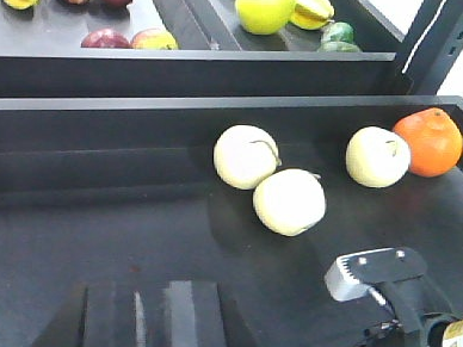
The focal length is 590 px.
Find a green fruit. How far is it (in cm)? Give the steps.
Pixel: (334, 31)
Edges: (322, 32), (353, 32)
Apparent size = 353 - 322 = 31 px
Real size ~ 5.4 cm
Distance = focal length * real size / apparent size = 590 * 5.4 / 31 = 102.8 cm
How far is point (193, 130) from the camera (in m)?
0.822
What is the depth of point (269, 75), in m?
0.936
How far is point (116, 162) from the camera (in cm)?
79.0
